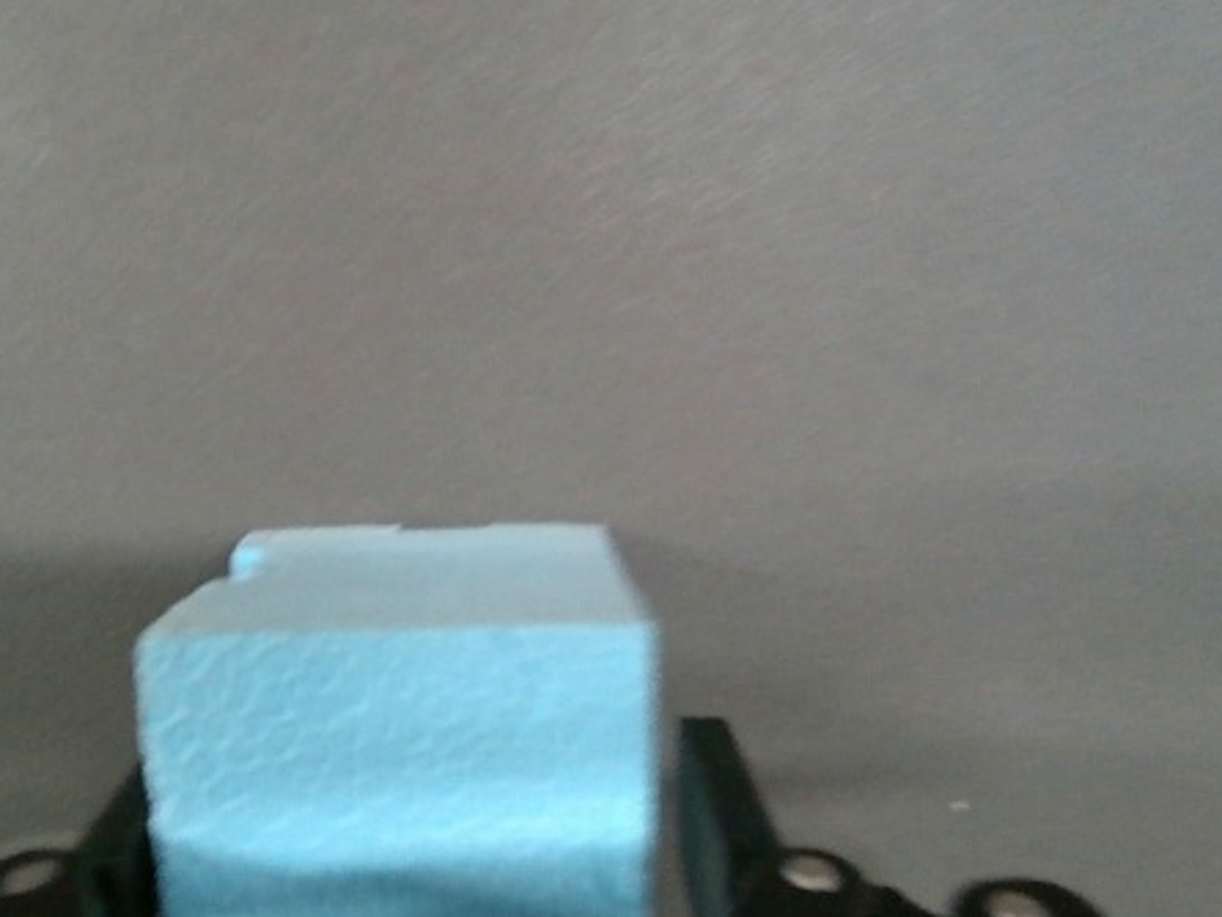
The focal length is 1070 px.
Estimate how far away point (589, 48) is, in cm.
17.3
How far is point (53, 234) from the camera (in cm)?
17.1
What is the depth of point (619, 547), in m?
0.178
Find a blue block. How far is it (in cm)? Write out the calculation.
Pixel: (399, 720)
Edge pixels: (149, 790), (654, 790)
Apparent size = 654 - 149 = 505 px
True size ~ 5.8 cm
Depth = focal length * true size / apparent size = 1070 * 5.8 / 505 = 12.3 cm
